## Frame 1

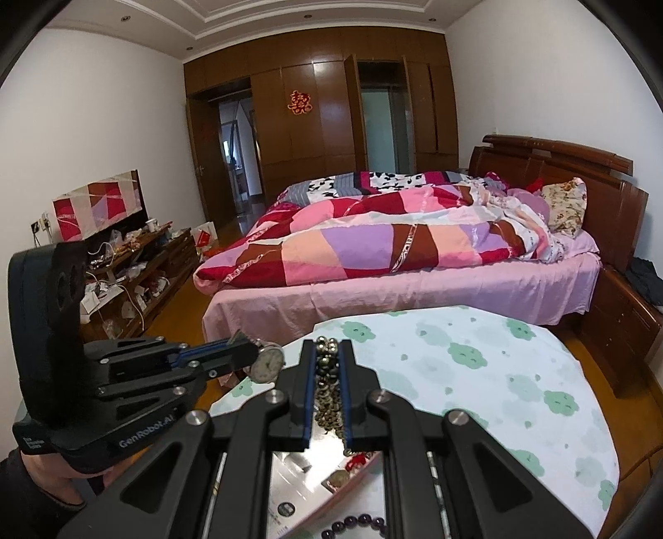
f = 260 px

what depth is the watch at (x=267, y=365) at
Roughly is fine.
0.2 metres or so.

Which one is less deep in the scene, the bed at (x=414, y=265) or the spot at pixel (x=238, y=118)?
The bed at (x=414, y=265) is closer.

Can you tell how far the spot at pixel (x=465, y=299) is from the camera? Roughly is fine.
Maybe 0.8 metres.

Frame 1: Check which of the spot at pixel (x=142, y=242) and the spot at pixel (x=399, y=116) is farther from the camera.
The spot at pixel (x=399, y=116), it's more distant.

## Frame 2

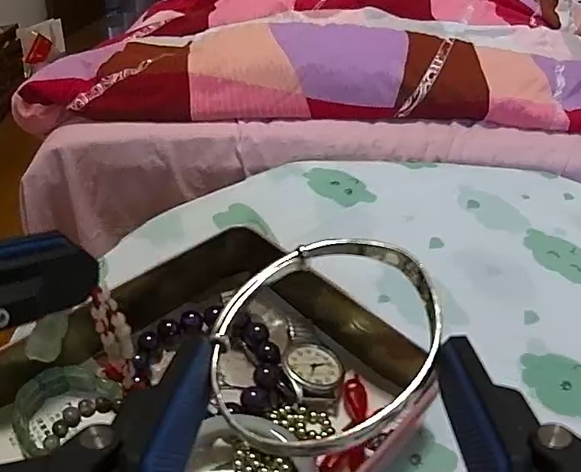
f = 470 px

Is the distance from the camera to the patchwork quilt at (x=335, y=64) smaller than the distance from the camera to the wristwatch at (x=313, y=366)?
No.

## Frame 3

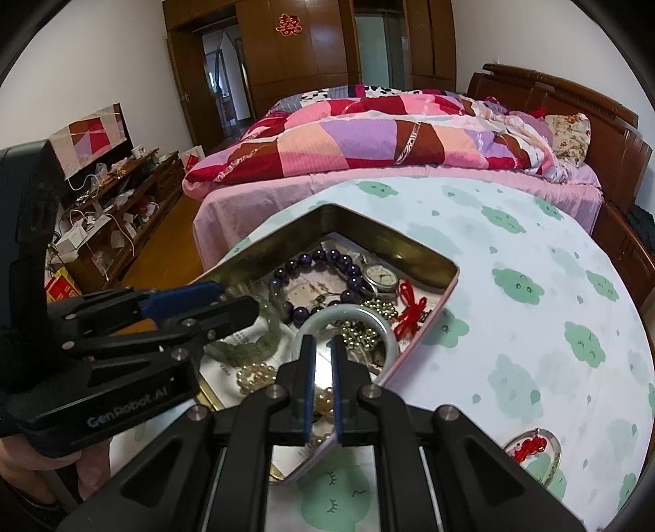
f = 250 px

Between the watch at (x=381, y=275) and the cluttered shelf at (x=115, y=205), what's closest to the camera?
It looks like the watch is nearer.

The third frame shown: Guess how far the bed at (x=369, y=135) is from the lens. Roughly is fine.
0.7 metres or so.

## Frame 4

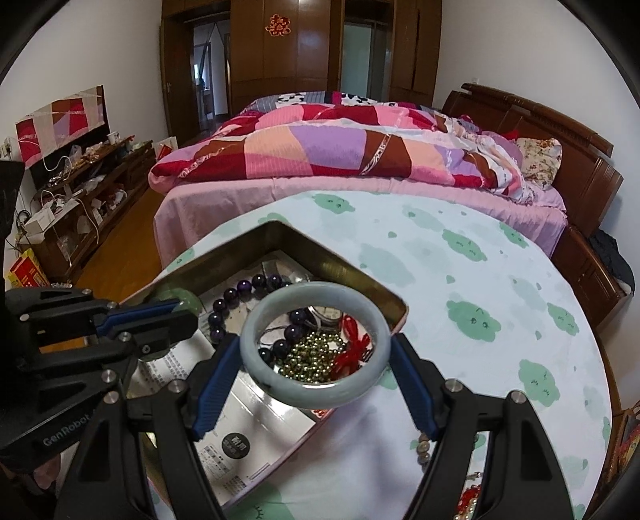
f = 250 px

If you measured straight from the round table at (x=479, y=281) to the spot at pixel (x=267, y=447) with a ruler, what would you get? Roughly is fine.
About 0.3 metres.

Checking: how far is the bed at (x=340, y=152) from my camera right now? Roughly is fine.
0.7 metres.

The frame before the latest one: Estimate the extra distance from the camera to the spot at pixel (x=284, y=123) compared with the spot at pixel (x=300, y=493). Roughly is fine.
Something like 0.8 metres.

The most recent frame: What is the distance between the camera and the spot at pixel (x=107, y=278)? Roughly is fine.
I'd say 1.0 metres.

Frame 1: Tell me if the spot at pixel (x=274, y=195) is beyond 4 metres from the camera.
No.

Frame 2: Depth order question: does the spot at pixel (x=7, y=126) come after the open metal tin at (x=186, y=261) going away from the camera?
Yes.

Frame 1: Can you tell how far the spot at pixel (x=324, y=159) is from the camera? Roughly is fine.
Estimated at 2.9 metres.

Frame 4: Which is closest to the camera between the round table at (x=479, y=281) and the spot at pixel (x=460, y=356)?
That would be the spot at pixel (x=460, y=356).

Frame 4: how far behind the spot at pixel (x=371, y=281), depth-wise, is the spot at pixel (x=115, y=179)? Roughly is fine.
That's about 1.2 metres.

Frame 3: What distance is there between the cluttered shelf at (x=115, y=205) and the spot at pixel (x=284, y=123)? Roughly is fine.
Straight line: 1.2 metres.

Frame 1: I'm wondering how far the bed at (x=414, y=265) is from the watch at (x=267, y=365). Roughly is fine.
~0.8 metres

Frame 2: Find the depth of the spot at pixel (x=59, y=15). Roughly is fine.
It's about 2.8 metres away.

